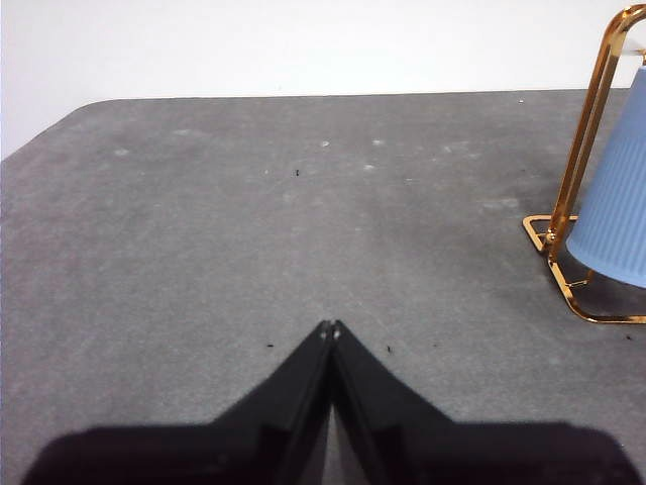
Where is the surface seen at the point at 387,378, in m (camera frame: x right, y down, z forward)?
(0.012, 0.028, 0.095)

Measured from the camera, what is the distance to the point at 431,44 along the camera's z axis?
26.58 inches

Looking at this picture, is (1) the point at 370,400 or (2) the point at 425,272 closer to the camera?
(1) the point at 370,400

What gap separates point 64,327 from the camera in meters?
0.300

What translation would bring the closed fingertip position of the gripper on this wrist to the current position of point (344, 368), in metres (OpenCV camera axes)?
(0.003, 0.000, -0.033)

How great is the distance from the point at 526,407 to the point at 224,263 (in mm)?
227

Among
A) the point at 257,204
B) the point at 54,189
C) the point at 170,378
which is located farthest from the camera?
the point at 54,189

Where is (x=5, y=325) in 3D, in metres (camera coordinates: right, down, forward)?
(-0.213, 0.054, 0.302)

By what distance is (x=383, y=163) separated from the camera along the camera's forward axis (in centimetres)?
49.9

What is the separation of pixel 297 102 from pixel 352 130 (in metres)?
0.145

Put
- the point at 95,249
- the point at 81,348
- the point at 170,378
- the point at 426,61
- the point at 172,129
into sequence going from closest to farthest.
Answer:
the point at 170,378 < the point at 81,348 < the point at 95,249 < the point at 172,129 < the point at 426,61

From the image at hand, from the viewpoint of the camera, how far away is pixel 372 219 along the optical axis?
0.401m

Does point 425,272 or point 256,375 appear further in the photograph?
point 425,272

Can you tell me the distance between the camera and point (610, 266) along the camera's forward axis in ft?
0.844

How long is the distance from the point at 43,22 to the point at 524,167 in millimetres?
675

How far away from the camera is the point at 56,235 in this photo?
0.392 metres

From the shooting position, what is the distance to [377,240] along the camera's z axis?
1.228 feet

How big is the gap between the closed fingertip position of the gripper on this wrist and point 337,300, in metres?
0.183

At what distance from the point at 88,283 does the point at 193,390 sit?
139mm

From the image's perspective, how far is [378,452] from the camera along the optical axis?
0.070 meters

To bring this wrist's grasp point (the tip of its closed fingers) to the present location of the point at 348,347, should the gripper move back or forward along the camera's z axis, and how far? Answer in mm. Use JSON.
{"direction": "back", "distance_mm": 21}

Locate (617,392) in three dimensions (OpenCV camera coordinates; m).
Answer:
(0.155, 0.081, 0.248)

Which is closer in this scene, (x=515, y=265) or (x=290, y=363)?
(x=290, y=363)

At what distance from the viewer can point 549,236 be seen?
1.137ft

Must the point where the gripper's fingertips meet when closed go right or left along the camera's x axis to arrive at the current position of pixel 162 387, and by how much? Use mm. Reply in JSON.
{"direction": "left", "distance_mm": 94}

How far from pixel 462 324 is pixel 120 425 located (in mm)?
205

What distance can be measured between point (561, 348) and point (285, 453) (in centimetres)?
25.3
